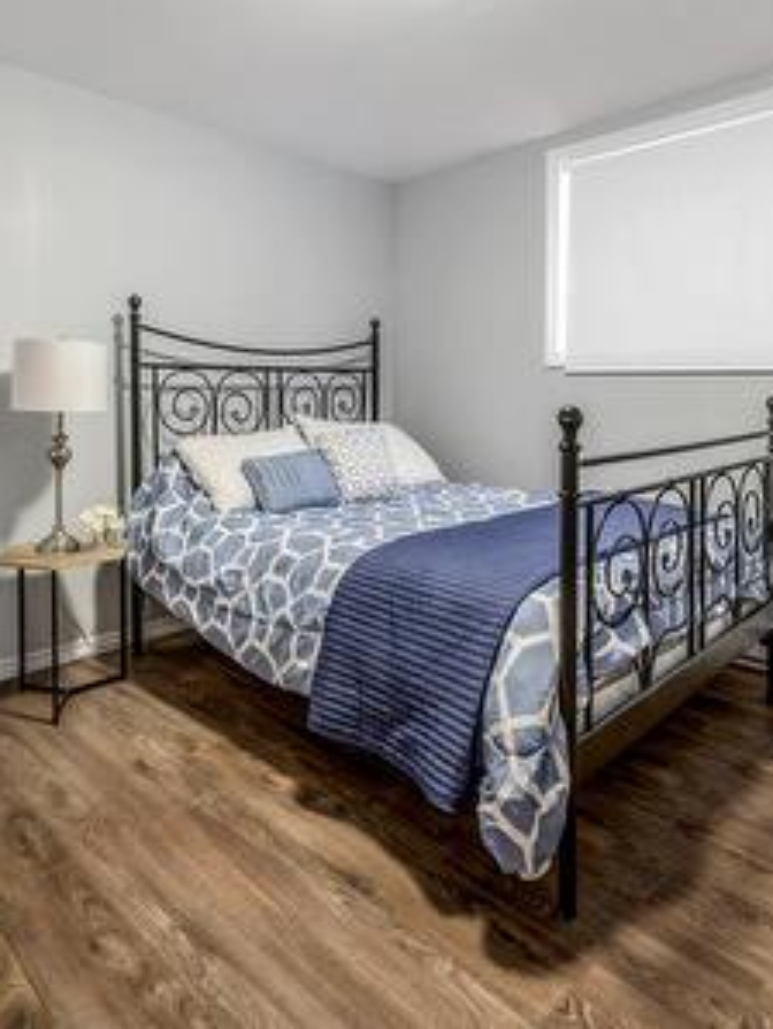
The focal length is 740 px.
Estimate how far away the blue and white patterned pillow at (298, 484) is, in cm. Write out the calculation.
Endpoints: (248, 486), (334, 473)
True size ≈ 34.4 cm
Size in pixels = √((334 − 248)² + (486 − 473)²) = 87 px
Depth = focal length × true size ÷ size in pixels = 740 × 34.4 ÷ 87 = 292.6 cm
